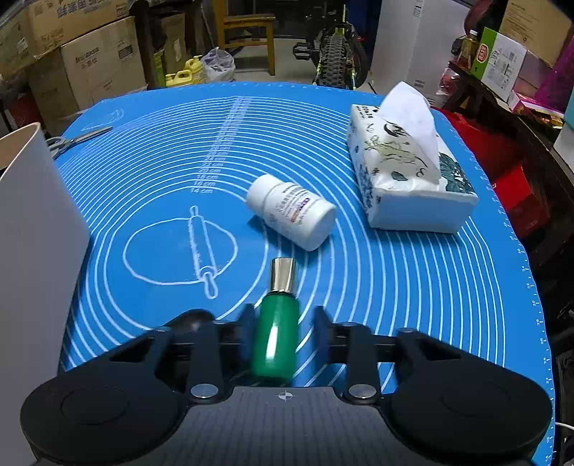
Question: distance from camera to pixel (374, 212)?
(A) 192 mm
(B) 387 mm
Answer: (A)

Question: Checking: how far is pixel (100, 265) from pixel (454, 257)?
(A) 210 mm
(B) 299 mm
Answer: (B)

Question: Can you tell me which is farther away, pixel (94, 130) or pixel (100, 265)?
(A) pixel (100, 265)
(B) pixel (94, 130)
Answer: (B)

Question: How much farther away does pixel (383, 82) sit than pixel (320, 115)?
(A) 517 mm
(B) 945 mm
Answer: (B)

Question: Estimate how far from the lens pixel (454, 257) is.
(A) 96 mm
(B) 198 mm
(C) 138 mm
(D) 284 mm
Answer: (B)

